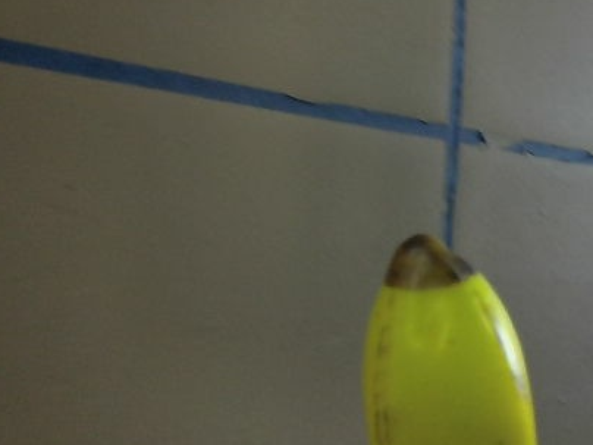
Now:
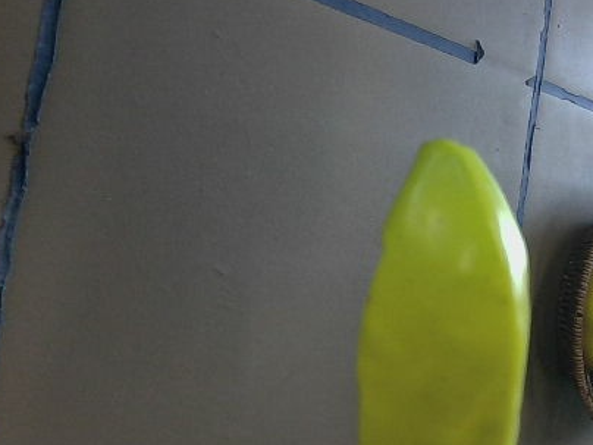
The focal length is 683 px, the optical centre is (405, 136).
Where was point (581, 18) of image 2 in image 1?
out of view
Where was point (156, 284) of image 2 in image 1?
hidden
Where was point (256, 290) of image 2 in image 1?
[584, 414]
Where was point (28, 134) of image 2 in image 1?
hidden
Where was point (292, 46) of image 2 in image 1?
[592, 209]
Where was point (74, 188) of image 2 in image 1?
hidden
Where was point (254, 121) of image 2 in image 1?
[572, 275]
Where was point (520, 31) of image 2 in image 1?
out of view
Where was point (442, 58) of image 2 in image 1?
out of view
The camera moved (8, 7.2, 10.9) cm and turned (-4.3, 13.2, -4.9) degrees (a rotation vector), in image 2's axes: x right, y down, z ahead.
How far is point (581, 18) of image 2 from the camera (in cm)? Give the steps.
Same point in image 1: out of view, so can't triangulate
Depth ≈ 64.1 cm
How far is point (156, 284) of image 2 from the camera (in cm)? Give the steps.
Same point in image 1: hidden, so can't triangulate
Depth ≈ 33.6 cm
